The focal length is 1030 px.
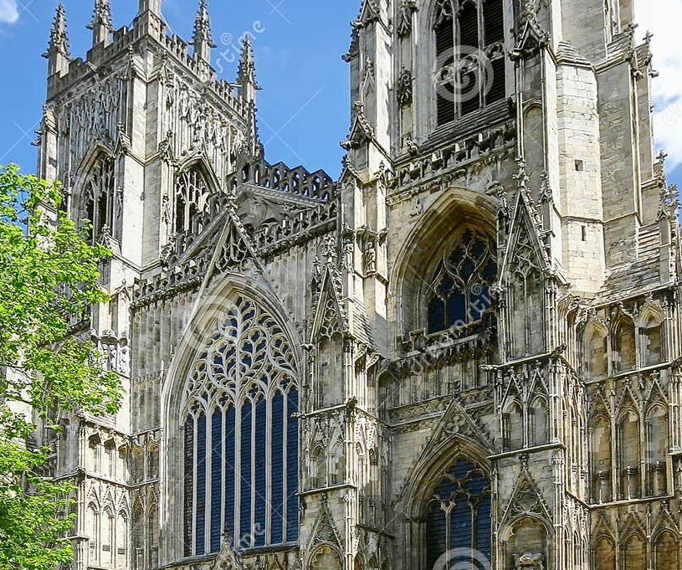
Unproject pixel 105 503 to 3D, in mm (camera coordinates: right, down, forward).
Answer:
(-6694, 6171, 29599)

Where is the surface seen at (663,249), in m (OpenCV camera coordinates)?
(6.94, -0.78, 22.14)

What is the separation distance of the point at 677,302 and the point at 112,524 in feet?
56.2

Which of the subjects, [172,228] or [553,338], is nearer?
[553,338]

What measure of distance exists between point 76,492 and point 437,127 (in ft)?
46.3

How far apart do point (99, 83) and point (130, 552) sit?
18.0 m

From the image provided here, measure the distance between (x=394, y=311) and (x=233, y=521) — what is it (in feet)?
24.5

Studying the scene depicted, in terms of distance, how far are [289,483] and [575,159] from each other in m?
11.1

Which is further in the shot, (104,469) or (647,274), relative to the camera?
(104,469)

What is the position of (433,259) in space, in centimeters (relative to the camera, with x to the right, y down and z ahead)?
(236, -65, 2632)

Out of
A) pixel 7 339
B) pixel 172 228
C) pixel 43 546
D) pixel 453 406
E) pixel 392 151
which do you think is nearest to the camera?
pixel 7 339

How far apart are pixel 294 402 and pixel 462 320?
5.32 m

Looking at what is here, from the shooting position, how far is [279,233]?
29.3m

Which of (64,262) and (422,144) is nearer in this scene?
(64,262)

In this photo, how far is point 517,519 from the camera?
812 inches

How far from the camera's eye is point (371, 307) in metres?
25.5

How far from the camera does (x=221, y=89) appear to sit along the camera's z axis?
4131cm

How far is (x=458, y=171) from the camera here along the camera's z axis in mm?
25627

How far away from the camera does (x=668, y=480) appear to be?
65.5ft

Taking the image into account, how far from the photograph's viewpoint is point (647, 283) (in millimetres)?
21732

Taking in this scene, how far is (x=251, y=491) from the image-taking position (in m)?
28.0

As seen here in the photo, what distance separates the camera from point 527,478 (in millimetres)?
20612

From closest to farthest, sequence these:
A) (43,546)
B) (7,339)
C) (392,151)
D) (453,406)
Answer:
(7,339) → (43,546) → (453,406) → (392,151)
